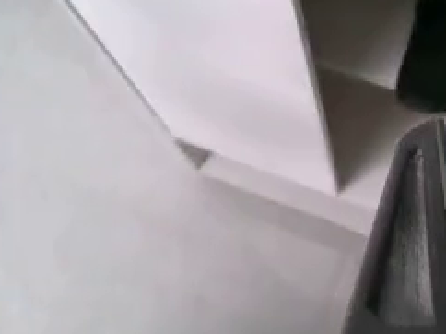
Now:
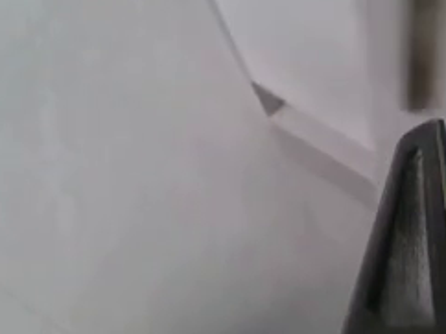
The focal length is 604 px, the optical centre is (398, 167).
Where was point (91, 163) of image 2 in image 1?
[31, 246]
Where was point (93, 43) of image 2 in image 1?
[15, 132]
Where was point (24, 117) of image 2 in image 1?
out of view
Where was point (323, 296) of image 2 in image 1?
[278, 328]
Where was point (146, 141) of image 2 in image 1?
[82, 215]
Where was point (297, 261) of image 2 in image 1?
[248, 300]
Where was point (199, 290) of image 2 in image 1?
out of view
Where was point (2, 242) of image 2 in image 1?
out of view
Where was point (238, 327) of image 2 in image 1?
out of view
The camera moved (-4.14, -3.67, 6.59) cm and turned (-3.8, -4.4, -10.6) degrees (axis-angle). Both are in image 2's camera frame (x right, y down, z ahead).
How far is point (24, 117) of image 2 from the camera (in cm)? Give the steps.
Match in image 1: out of view, so can't triangulate
Estimated depth ≈ 103.5 cm
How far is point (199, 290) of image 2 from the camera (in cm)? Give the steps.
Match in image 1: out of view, so can't triangulate
Estimated depth ≈ 94.5 cm
